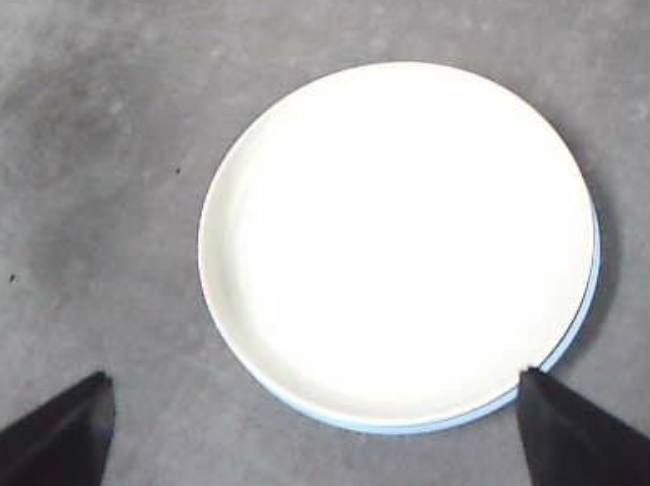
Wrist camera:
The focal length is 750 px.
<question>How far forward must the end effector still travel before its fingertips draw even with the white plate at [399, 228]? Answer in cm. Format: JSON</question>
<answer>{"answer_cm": 28}</answer>
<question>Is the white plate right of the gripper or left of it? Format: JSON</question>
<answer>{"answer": "right"}</answer>
